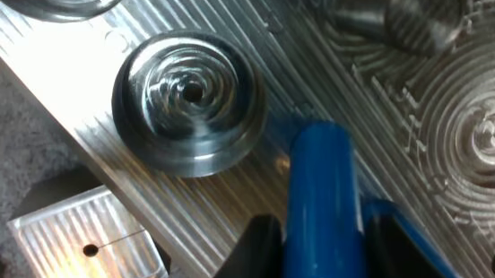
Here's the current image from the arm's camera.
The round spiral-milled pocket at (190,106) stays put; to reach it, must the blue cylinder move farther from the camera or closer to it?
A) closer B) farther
B
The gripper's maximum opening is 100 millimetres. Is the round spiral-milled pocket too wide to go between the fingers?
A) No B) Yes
A
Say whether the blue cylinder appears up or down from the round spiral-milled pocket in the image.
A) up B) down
B
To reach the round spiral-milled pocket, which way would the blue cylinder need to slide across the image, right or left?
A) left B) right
A
